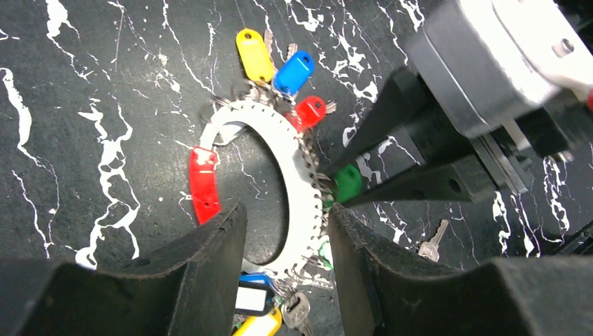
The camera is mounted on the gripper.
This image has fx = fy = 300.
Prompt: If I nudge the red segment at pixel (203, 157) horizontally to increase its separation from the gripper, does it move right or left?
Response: left

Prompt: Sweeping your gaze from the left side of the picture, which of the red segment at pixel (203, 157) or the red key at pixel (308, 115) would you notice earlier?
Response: the red segment

